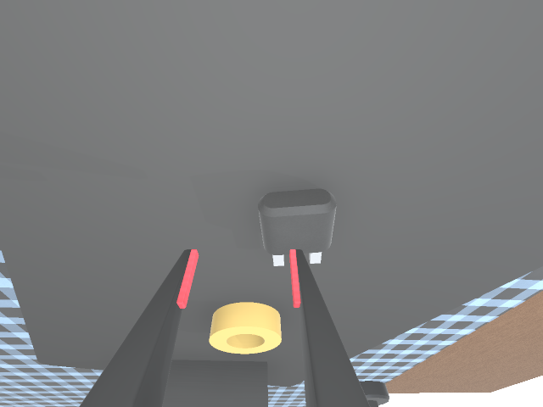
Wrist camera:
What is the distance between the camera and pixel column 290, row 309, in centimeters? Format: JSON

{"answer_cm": 20.5}

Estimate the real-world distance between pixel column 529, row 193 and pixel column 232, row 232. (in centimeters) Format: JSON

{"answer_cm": 16.3}

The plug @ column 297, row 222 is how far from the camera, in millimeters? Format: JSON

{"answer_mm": 111}

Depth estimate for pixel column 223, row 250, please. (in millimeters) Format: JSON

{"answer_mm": 150}

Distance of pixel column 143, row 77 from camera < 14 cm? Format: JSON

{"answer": true}

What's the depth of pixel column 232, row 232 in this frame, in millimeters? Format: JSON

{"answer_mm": 139}

